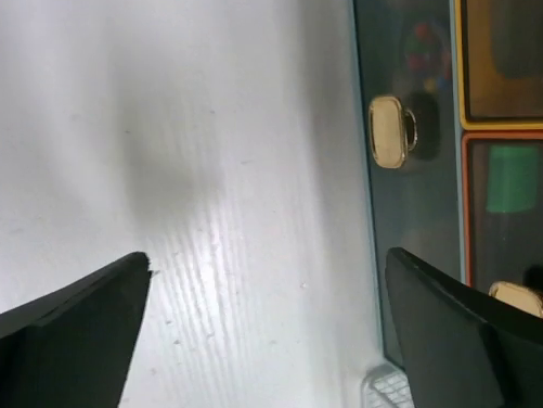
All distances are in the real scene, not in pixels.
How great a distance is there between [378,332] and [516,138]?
17.8 centimetres

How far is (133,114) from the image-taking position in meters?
0.219

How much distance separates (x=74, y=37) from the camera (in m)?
0.203

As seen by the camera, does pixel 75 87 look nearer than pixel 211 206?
Yes

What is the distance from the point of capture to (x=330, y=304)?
0.285m

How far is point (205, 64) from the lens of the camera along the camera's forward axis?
22.9 centimetres

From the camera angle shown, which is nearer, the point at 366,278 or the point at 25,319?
the point at 25,319

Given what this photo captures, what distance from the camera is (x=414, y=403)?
11.7cm

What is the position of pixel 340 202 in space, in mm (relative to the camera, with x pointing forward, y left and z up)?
(276, -45, 1)

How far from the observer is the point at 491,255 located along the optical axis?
198 millimetres

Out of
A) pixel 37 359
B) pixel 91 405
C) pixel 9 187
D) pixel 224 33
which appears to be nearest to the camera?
pixel 37 359

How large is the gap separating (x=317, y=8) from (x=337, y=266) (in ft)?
0.525

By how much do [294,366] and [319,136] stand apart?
0.150 metres

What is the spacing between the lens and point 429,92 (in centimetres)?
21.0

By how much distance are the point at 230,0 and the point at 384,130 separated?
4.24 inches

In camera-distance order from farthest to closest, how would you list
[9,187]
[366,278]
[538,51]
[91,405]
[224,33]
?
[366,278] > [224,33] > [9,187] > [538,51] > [91,405]

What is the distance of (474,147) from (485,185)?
0.059 ft

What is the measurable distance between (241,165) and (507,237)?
141 mm

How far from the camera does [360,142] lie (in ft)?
0.900

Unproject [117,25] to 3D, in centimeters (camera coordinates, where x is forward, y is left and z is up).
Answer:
(20.9, 7.5, 8.7)

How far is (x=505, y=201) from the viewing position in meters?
0.184

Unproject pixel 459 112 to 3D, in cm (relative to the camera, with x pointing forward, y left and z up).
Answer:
(19.5, -8.7, 4.2)

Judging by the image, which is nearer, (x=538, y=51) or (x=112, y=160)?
(x=538, y=51)
